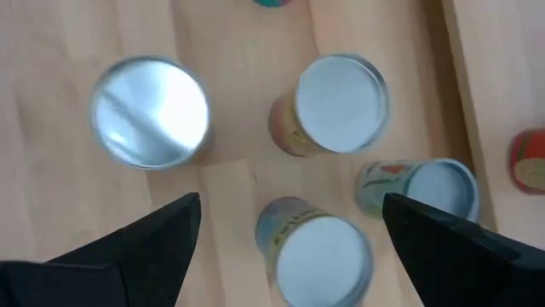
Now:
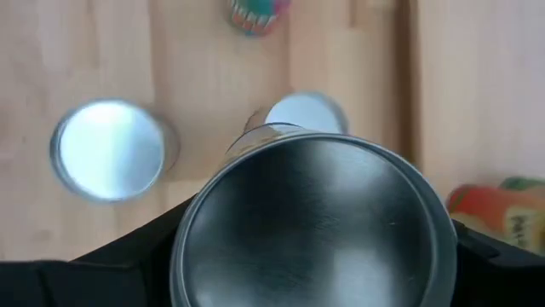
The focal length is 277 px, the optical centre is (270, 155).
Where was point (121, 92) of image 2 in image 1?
hidden
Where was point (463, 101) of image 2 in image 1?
[507, 45]
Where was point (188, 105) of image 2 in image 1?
[217, 84]
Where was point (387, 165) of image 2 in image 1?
moved
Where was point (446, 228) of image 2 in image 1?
on the gripper
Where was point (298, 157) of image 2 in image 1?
moved
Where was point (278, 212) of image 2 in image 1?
moved
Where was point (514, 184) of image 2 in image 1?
out of view
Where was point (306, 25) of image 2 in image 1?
out of view
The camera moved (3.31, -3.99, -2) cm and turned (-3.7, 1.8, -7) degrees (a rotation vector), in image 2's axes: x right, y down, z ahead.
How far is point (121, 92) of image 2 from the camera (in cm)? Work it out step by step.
Match in image 1: hidden, so can't triangulate
Estimated depth ≈ 25.9 cm
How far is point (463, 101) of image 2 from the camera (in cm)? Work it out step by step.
Match in image 1: (507, 45)
Lens distortion: small
Without the rotation = (507, 45) rotated by (3.7, -1.8, 7) degrees = (510, 57)
Shift in x = 510 - 463 = 47 px
Pixels from centre = 510 - 270 = 240 px
Depth = (focal length × move right - pixels from centre × move ahead) / shift = (277 × 3.31 - 240 × (-2)) / 47 = (916.87 - (-480)) / 47 = 1396.87 / 47 = 29.7 cm
